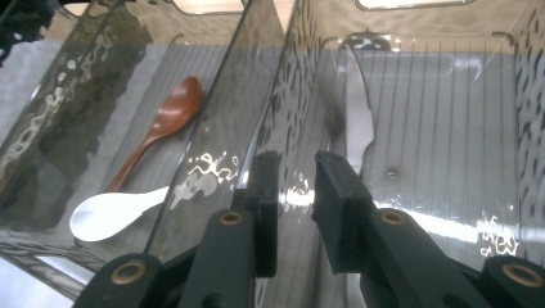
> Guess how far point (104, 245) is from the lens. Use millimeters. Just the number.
259
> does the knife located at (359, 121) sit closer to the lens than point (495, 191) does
Nope.
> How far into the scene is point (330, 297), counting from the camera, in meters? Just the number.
0.186
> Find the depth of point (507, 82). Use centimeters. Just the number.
20.2
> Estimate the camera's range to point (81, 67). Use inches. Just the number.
10.9
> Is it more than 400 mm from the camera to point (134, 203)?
Nope.
